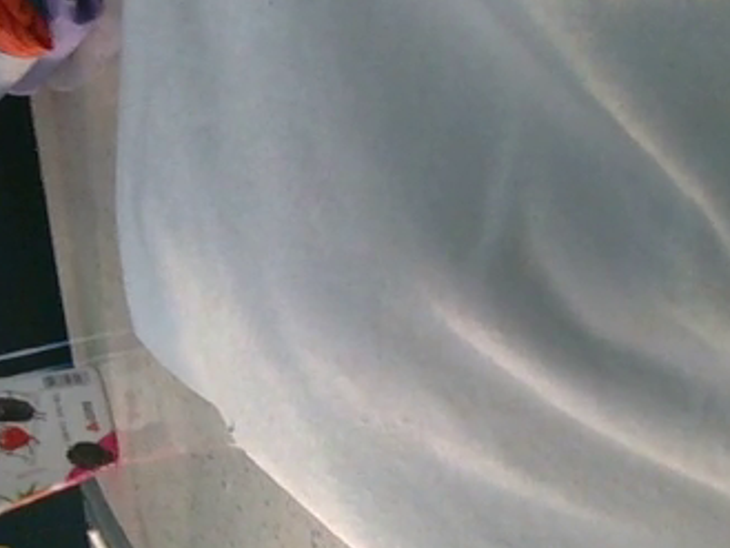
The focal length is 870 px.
From where this photo was taken, how far away is point [222, 522]? Tell me briefly. 13.7 in.
From the camera, how far is point [635, 293]? Tell me briefly. That's 4.7 in.
At what distance from the camera does point [429, 65] appear? Tell me briefly. 5.9 in, roughly.
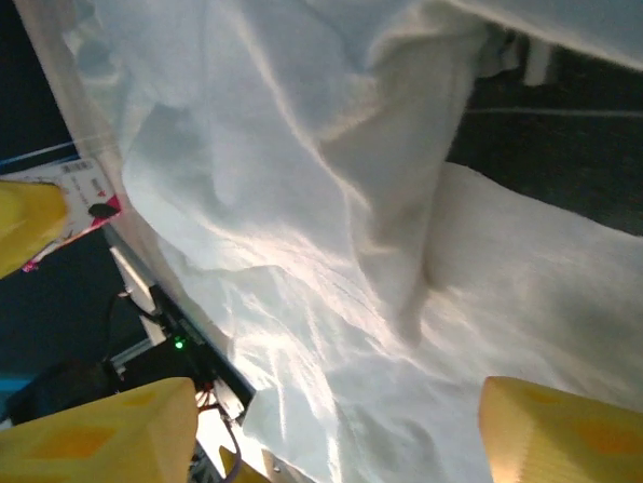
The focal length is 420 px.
From where this photo was taken, how far away is point [264, 423]? Tell me briefly. 11.5 in.
From the camera, how far is point [588, 16]? Tell me briefly. That's 2.4 in.
At what distance from the camera does point [189, 269] appear? Tell me briefly. 12.0 in, roughly.
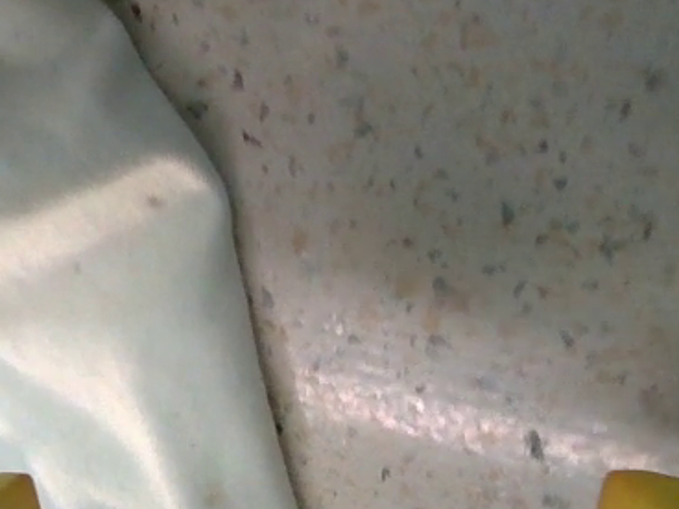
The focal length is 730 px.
From where this photo was taken, how far away is point [19, 128]? Tell me briefly. 5.5 in.
From the camera, how far is point [237, 231]? Tell me briefly. That's 5.1 in.
At what distance from the camera does point [222, 128] appear? Tell me briefly. 4.9 in, roughly.
